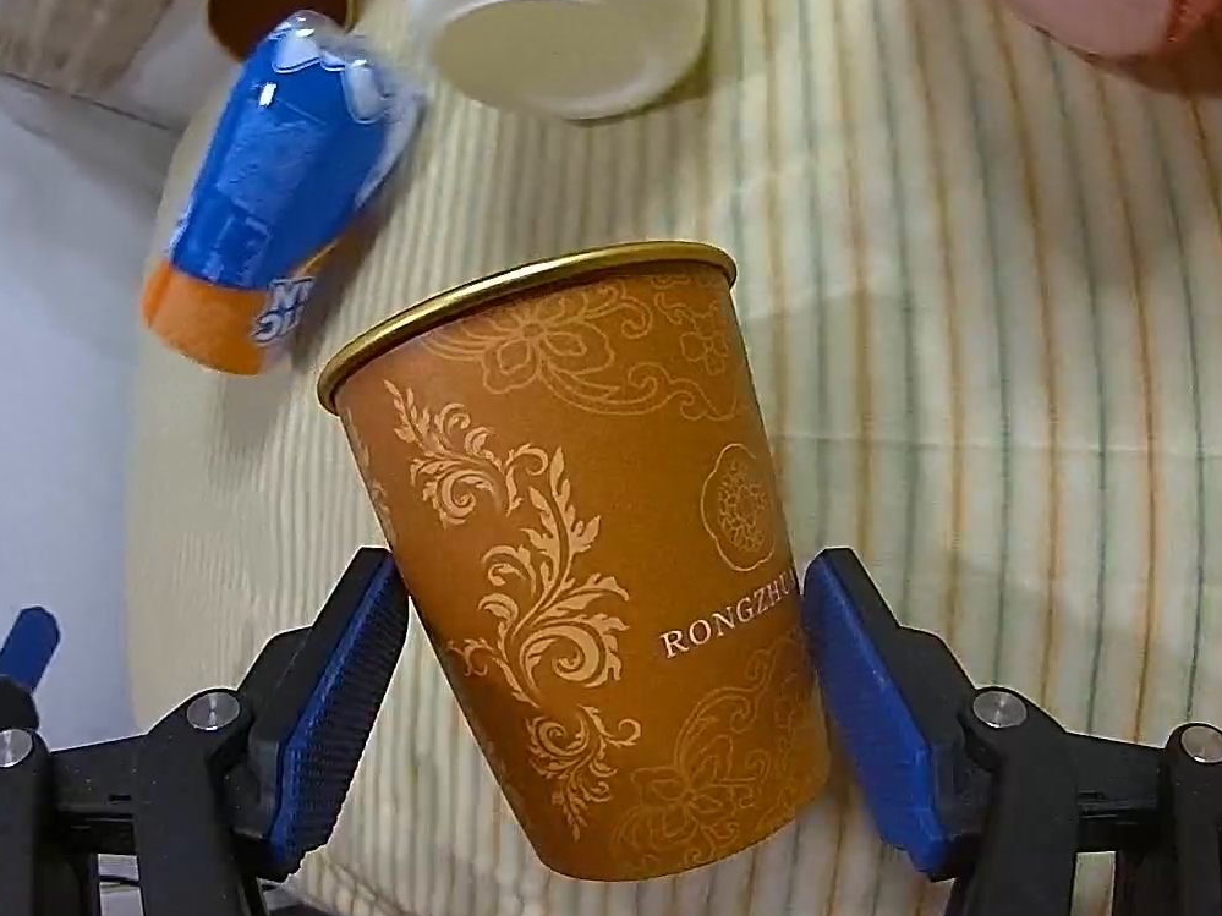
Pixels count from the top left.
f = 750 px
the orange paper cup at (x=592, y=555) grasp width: 0.054 meters
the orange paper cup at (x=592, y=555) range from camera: 0.091 meters
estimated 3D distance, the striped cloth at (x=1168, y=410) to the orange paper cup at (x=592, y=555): 0.099 meters
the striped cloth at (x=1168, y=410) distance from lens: 0.102 meters
